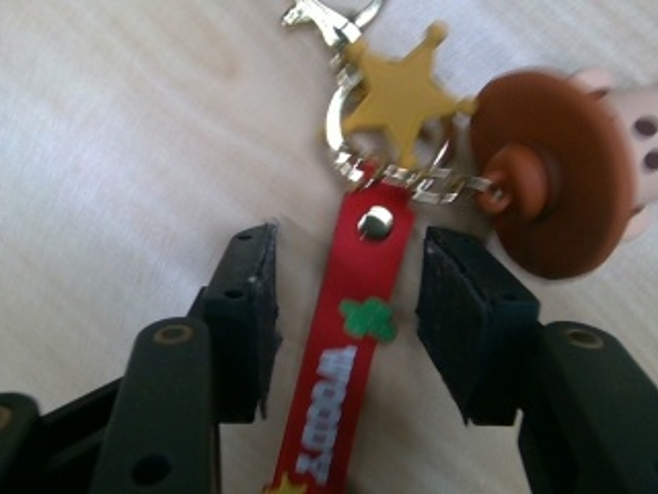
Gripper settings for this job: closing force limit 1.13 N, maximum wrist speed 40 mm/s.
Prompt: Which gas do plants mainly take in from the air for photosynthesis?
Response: Carbon dioxide

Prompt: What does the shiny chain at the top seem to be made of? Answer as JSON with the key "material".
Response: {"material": "metal"}

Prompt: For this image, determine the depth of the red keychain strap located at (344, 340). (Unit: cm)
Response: approximately 11.0 centimetres

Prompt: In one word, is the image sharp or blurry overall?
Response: Blurry

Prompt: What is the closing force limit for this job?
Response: 1.13 N

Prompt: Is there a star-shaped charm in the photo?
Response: Yes, there is.

